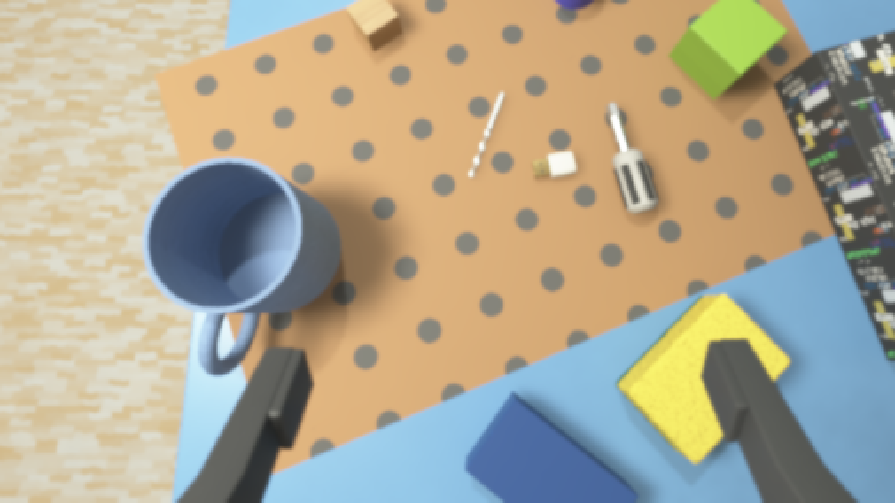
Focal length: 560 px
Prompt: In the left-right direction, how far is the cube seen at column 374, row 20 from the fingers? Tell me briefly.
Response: I'd say 8.7 cm left.

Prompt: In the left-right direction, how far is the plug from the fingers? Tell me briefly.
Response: I'd say 4.2 cm right.

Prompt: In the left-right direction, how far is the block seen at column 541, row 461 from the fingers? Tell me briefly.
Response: I'd say 2.7 cm right.

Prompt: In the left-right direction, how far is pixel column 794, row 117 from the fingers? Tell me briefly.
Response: I'd say 21.8 cm right.

